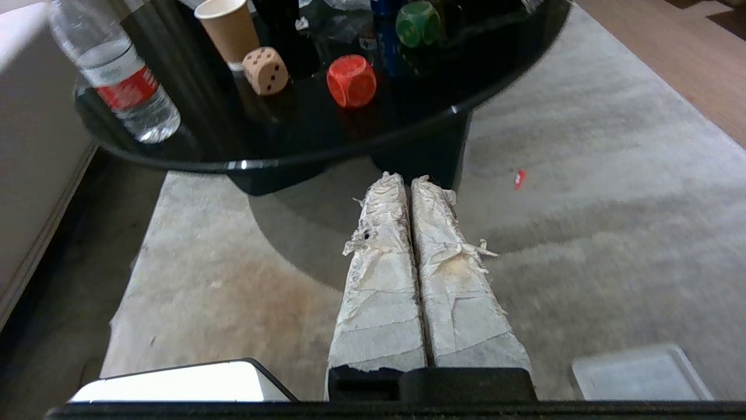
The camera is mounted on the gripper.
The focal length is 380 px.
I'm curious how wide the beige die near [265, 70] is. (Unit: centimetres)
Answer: 5.7 centimetres.
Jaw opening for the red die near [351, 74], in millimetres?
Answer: 63 millimetres.
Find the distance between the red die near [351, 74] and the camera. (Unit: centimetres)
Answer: 46.8 centimetres.
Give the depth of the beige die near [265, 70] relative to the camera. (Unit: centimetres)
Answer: 52.8 centimetres.
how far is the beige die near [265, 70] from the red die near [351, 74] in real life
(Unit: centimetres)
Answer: 14.1 centimetres.
